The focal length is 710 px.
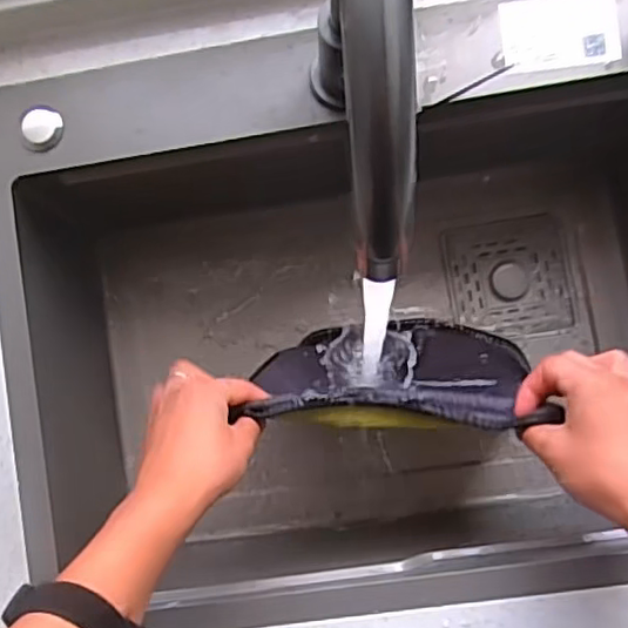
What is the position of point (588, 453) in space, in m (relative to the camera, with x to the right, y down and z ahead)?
(0.170, 0.087, 0.456)

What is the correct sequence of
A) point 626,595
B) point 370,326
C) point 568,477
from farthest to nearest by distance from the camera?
1. point 370,326
2. point 626,595
3. point 568,477

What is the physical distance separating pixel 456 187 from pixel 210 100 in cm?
30.9

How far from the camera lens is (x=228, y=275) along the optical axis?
0.759m

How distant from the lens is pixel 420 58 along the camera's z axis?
22.19 inches

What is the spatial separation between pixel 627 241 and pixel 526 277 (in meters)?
0.101

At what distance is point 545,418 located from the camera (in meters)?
0.515

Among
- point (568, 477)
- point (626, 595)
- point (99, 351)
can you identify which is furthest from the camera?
point (99, 351)

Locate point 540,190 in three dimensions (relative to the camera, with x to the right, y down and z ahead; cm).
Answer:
(23.8, -13.0, 78.0)

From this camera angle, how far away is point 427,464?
0.725m

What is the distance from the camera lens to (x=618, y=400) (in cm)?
46.6

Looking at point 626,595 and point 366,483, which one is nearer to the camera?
point 626,595

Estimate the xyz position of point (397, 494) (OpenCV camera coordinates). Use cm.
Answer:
(8.4, 18.4, 72.8)

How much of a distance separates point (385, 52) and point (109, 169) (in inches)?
15.77

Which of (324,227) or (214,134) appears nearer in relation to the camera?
(214,134)

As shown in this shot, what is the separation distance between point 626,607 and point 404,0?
47.1cm

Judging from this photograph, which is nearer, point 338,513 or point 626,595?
point 626,595

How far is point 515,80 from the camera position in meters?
0.572

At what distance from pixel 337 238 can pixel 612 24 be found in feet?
1.002

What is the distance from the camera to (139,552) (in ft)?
1.290

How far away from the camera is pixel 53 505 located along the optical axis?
0.547 m

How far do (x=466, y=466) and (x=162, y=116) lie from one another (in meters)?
0.441

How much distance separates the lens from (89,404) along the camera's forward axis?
0.671 m
